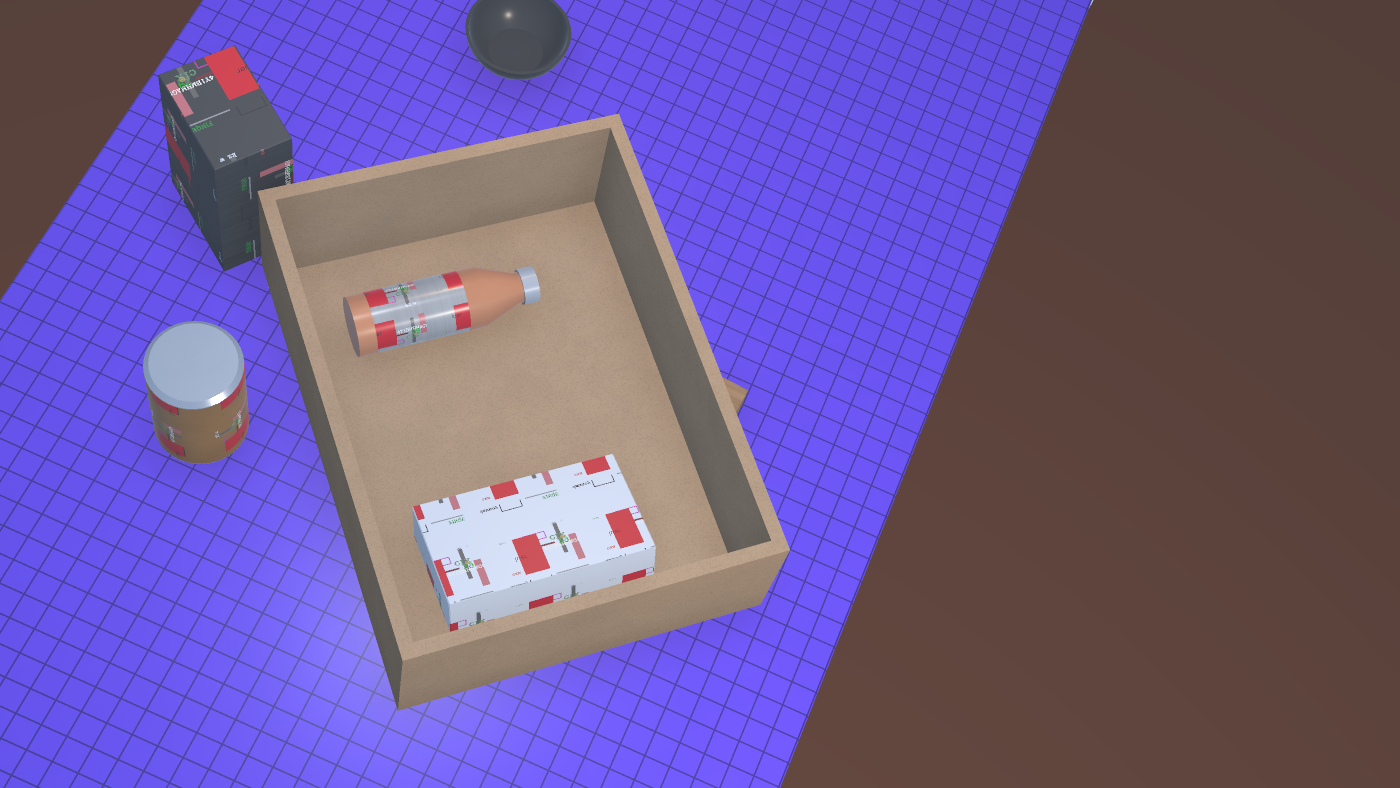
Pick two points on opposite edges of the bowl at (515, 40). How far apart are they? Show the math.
Real span ≈ 9.1 cm
Endpoints: (467, 40), (570, 40)
Apparent span = 570 - 467 = 103 px
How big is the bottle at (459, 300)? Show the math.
Real span ≈ 16.1 cm
Endpoints: (347, 327), (537, 282)
Apparent span = √((537 - 347)² + (327 - 282)²) = 195 px
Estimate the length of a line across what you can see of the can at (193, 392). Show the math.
Real span ≈ 7.1 cm
Endpoints: (148, 398), (245, 387)
Apparent span = √((245 - 148)² + (398 - 387)²) = 98 px
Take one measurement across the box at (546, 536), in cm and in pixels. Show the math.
Real span ≈ 17.1 cm
Endpoints: (427, 570), (638, 510)
Apparent span = √((638 - 427)² + (570 - 510)²) = 219 px
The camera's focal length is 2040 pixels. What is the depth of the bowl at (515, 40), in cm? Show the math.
Depth = focal length · real span / apparent span = 2040 · 9.1 / 103 = 180.2 cm
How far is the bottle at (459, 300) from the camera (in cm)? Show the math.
Depth = focal length · real span / apparent span = 2040 · 16.1 / 195 = 168.4 cm
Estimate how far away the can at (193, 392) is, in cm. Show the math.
Depth = focal length · real span / apparent span = 2040 · 7.1 / 98 = 147.8 cm
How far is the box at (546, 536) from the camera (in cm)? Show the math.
Depth = focal length · real span / apparent span = 2040 · 17.1 / 219 = 159.3 cm
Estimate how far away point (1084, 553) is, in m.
2.755
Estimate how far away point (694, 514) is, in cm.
166.2
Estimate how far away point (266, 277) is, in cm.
169.1
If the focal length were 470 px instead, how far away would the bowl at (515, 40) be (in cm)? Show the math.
Depth = focal length · real span / apparent span = 470 · 9.1 / 103 = 41.5 cm
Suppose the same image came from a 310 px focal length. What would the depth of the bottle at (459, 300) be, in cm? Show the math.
Depth = focal length · real span / apparent span = 310 · 16.1 / 195 = 25.6 cm
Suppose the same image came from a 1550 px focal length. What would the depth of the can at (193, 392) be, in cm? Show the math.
Depth = focal length · real span / apparent span = 1550 · 7.1 / 98 = 112.3 cm
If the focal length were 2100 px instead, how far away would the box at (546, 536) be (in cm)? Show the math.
Depth = focal length · real span / apparent span = 2100 · 17.1 / 219 = 164.0 cm
